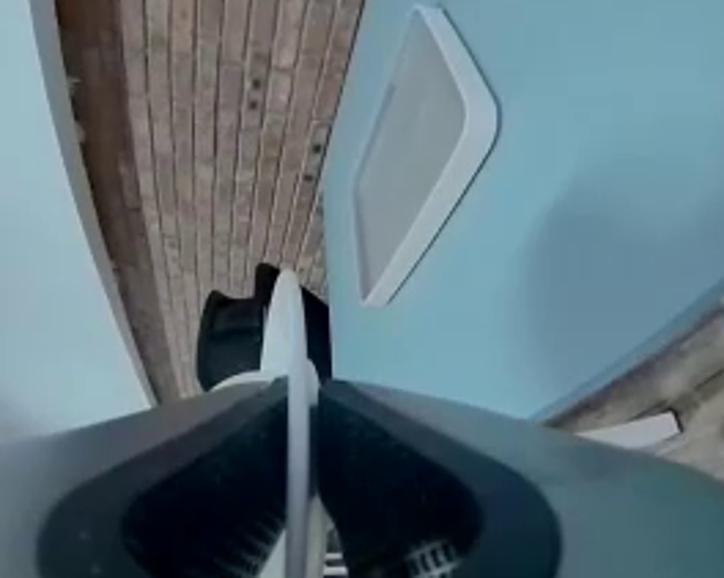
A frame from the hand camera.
Looking at pixel column 102, row 258 and pixel column 64, row 404, the one further back is pixel column 64, row 404.
Looking at pixel column 464, row 302 and pixel column 563, row 173, the one further back is pixel column 464, row 302.
Looking at pixel column 100, row 204 and pixel column 662, row 176, the one further back is pixel column 100, row 204.
The camera is separated from pixel column 116, row 31 by 28.4 inches.
